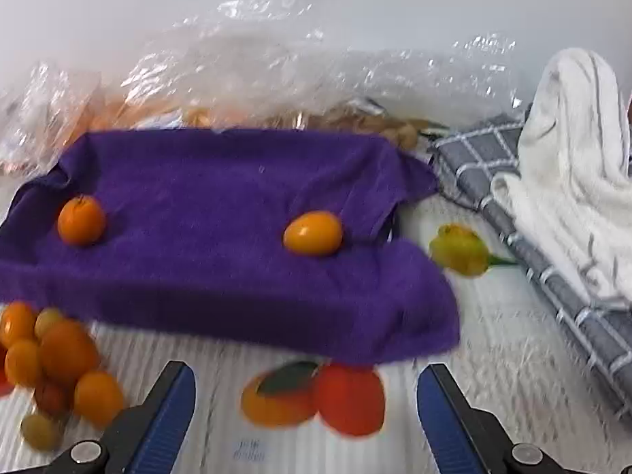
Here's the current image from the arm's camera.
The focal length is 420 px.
Prompt: Between the round orange and the white towel at (603, 180), which is nearer the lens? Answer in a sentence.
Response: Between the round orange and the white towel at (603, 180), the nearer to the camera turns out to be the white towel.

Prompt: Could you check which is nearer to the camera, the oval kumquat or the purple towel at (215, 215)? Answer in a sentence.
Response: Of the purple towel at (215, 215) and the oval kumquat, the one nearer the lens is the oval kumquat.

Prompt: Please report the distance between the lens and the folded grey checked cloth. Answer in a sentence.
Response: The folded grey checked cloth is at a depth of 23.9 cm.

Prompt: For a two-finger grasp, how wide is the oval kumquat? Answer in a sentence.
Response: The oval kumquat is approximately 4.2 cm in width.

